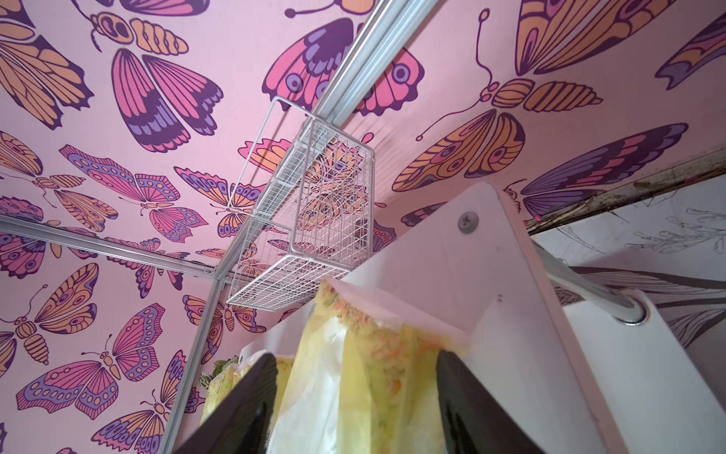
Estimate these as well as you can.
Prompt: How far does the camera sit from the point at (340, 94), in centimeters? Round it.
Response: Roughly 25 cm.

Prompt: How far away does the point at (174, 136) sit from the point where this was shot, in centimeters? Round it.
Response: Roughly 39 cm.

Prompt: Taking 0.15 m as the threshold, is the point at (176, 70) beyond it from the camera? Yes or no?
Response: Yes.

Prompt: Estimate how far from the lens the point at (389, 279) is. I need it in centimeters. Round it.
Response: Roughly 18 cm.

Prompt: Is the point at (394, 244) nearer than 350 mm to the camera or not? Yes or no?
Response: Yes.

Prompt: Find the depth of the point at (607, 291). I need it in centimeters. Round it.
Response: Roughly 23 cm.

